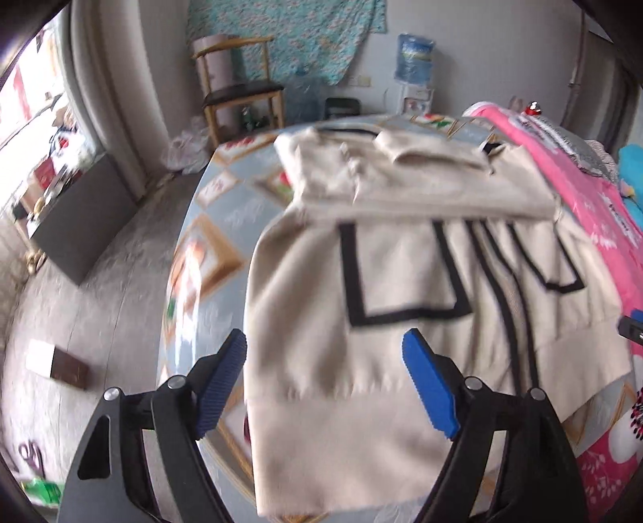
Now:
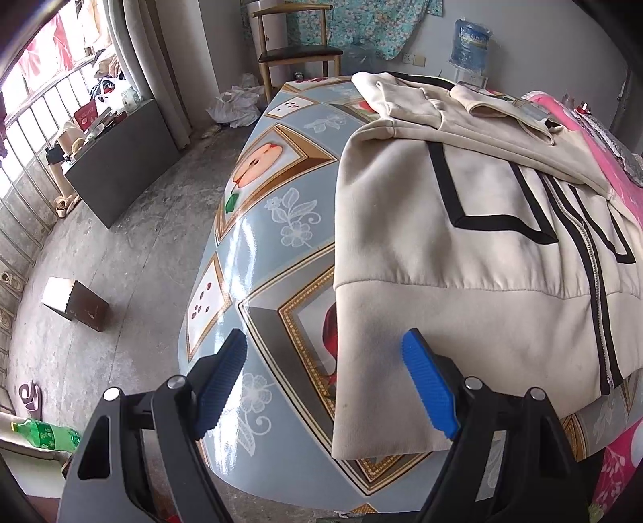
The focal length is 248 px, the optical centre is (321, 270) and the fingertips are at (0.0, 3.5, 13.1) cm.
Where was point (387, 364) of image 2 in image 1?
[285, 460]
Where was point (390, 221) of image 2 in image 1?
[286, 340]
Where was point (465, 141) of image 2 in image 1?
[381, 212]
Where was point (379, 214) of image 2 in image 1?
[277, 333]
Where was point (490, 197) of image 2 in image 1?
[398, 282]
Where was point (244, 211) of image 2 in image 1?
[179, 323]
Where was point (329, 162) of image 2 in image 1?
[242, 268]
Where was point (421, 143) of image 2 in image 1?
[332, 227]
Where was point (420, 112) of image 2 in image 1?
[334, 185]
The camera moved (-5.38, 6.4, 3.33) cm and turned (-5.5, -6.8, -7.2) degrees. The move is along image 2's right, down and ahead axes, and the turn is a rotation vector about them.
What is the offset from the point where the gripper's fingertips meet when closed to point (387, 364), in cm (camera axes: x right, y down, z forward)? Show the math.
Match in image 1: (285, 460)
Lens distortion: too large to triangulate
Depth by eye ≈ 10.7 cm
Right of the camera ≈ 3.1 cm
Down from the camera ≈ 4.4 cm
From the fingertips = (right, down, depth) − fingertips = (3.1, 4.4, 10.7) − (0.0, 3.5, 13.1) = (3.1, 0.9, -2.4) cm
Would closing now pinch that exact spot? maybe
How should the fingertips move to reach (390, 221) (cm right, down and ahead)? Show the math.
Match in image 1: (286, 340)
Lens distortion: small
Without the rotation = (286, 340) rotated by (5.5, 6.8, 7.2) degrees = (309, 311)
Disparity in y = 311 − 221 = 90 px
Pixels from centre = 311 − 270 = 41 px
Depth = (focal length × move down − pixels from centre × move ahead) / disparity = (248 × 6.4 − 41 × 3.33) / 90 = (1587.2 − 136.53) / 90 = 1450.67 / 90 = 16.1 cm
Right of the camera ≈ 4.7 cm
Down from the camera ≈ -3.3 cm
From the fingertips = (right, down, depth) − fingertips = (4.7, -3.3, 16.1) − (0.0, 3.5, 13.1) = (4.7, -6.8, 3.0) cm
Would closing now pinch that exact spot? no
